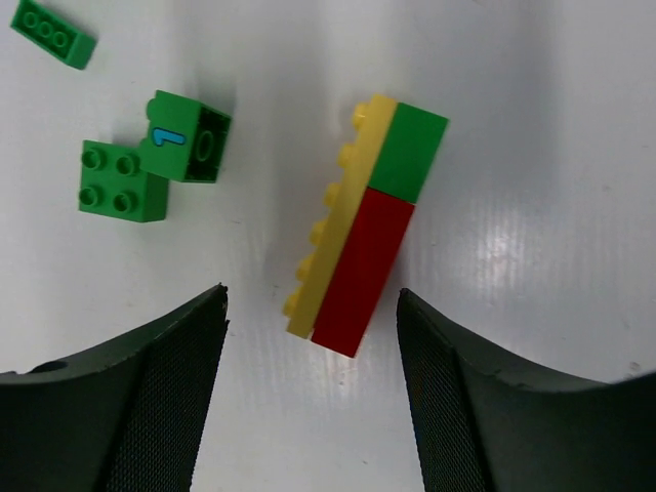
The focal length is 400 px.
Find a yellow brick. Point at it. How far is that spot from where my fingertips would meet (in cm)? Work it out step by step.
Where the fingertips would meet: pixel (310, 296), depth: about 14.9 cm
Yellow brick: pixel (372, 118), depth: about 14.2 cm
Forward = object depth - fingertip depth = 14.2 - 14.9 = -0.7 cm
Right of the fingertips: about 2.2 cm
Down from the fingertips: about -6.4 cm
Total distance = sqrt(forward^2 + right^2 + down^2) = sqrt((-0.7)^2 + 2.2^2 + (-6.4)^2) = 6.8 cm
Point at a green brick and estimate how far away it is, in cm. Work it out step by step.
Location: (117, 190)
Opposite edges: (117, 218), (130, 148)
Span in pixels = sqrt((130 - 117)^2 + (218 - 148)^2) = 71 px
Real span: about 3.1 cm
Distance from the camera = focal length * real span / span in pixels = 400 * 3.1 / 71 = 17.5 cm
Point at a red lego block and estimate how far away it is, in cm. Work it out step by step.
Location: (370, 251)
Opposite edges: (331, 348), (391, 196)
Span in pixels = sqrt((391 - 331)^2 + (348 - 196)^2) = 163 px
Real span: about 6.3 cm
Distance from the camera = focal length * real span / span in pixels = 400 * 6.3 / 163 = 15.5 cm
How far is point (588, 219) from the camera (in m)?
0.17
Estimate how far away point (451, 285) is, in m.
0.18
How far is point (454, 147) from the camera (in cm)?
16.8
